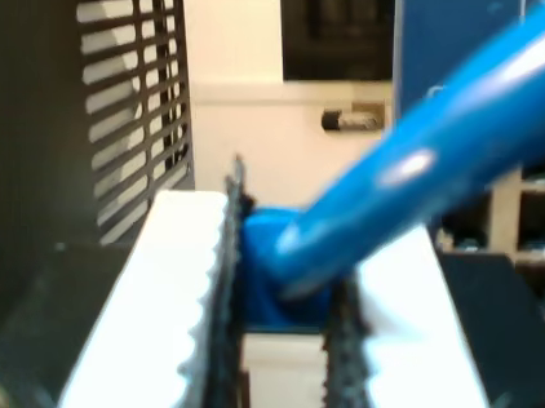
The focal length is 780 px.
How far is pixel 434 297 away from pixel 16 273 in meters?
0.303

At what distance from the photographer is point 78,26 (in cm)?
39.9

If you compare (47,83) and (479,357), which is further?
(47,83)

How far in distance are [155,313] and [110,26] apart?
0.383 m

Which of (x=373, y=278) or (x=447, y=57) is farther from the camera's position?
(x=447, y=57)

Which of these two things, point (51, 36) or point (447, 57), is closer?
point (447, 57)

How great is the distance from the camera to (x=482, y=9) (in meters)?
0.148

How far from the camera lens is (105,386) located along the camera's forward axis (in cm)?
7.0

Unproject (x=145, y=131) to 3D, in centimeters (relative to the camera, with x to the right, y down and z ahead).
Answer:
(-8.1, -4.7, 51.0)

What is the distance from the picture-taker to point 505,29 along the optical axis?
14.9 centimetres

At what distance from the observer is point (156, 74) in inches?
21.04

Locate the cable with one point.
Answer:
(493, 80)

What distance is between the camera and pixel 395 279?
3.44 inches

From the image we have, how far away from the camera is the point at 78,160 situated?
0.408m

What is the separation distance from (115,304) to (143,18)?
0.441 meters

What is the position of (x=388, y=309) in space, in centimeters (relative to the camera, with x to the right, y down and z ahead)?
(1.2, 1.1, 8.2)

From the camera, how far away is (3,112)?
337mm

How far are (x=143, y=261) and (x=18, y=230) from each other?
0.281m
